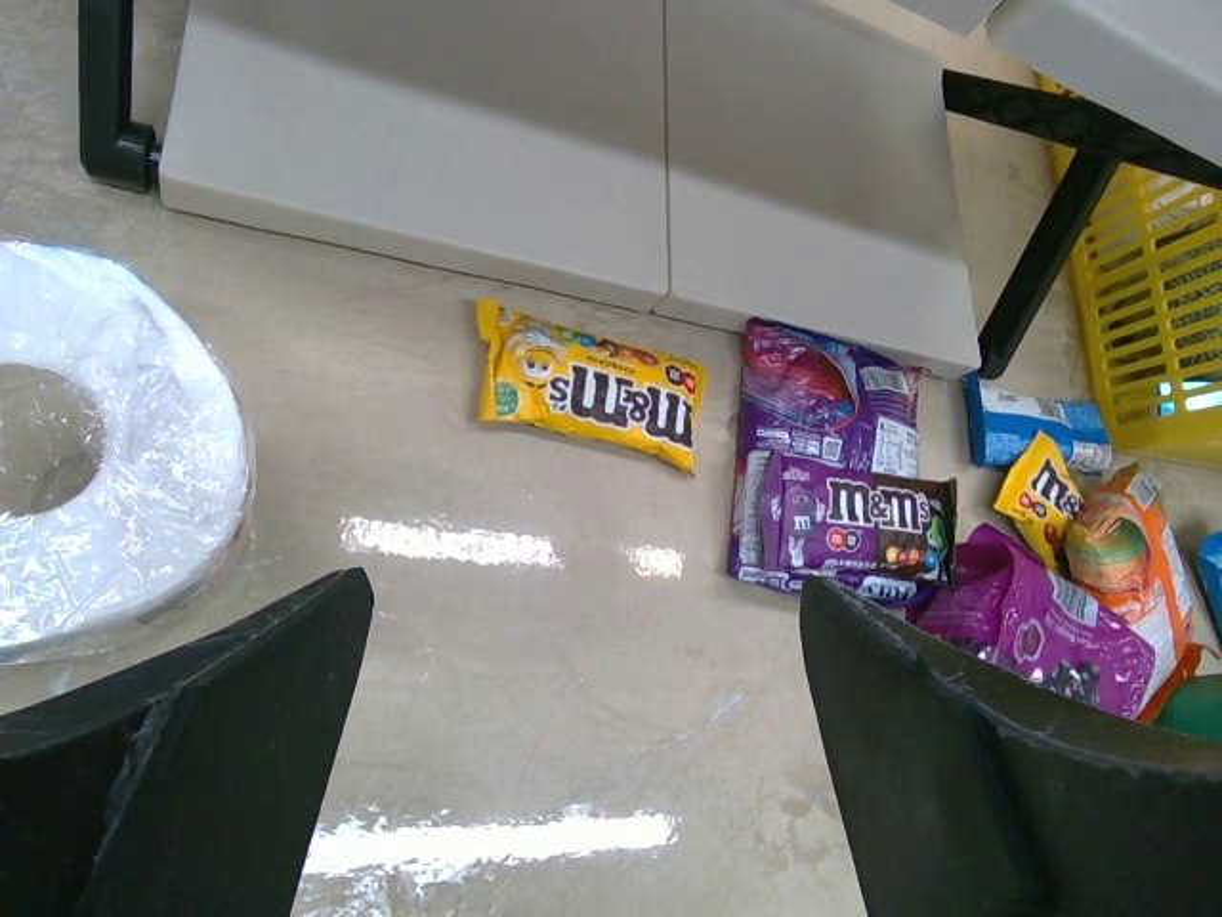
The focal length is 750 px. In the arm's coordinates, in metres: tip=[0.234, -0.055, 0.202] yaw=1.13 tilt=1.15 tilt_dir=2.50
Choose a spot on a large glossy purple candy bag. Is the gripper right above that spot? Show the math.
Large glossy purple candy bag: at (1024, 619)
Where the gripper would land: (413, 630)
Gap right in the picture ~ 0.311 m
Gap up in the picture ~ 0.009 m
Picture right, in the arm's axes = (cos(yaw), sin(yaw)) = (cos(1.13), sin(1.13)) = (0.427, 0.904)
Picture up, in the arm's axes = (-sin(yaw), cos(yaw)) = (-0.904, 0.427)
Move = gap right * picture right + gap up * picture up = 0.311 * (0.427, 0.904) + 0.009 * (-0.904, 0.427) = (0.125, 0.285) m
Goal = tip + move = (0.234, -0.055) + (0.125, 0.285) = (0.359, 0.230) m
Length of the move = sqrt(0.125**2 + 0.285**2) = 0.311 m
Lined up (within 0.02 m)? 0.311 >= 0.02, so no
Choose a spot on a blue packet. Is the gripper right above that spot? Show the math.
Blue packet: at (1003, 421)
Where the gripper would land: (413, 630)
Gap right in the picture ~ 0.367 m
Gap up in the picture ~ 0.141 m
Picture right, in the arm's axes = (cos(yaw), sin(yaw)) = (cos(1.13), sin(1.13)) = (0.427, 0.904)
Picture up, in the arm's axes = (-sin(yaw), cos(yaw)) = (-0.904, 0.427)
Move = gap right * picture right + gap up * picture up = 0.367 * (0.427, 0.904) + 0.141 * (-0.904, 0.427) = (0.029, 0.392) m
Goal = tip + move = (0.234, -0.055) + (0.029, 0.392) = (0.263, 0.337) m
Length of the move = sqrt(0.029**2 + 0.392**2) = 0.393 m
Lined up (within 0.02 m)? 0.393 >= 0.02, so no
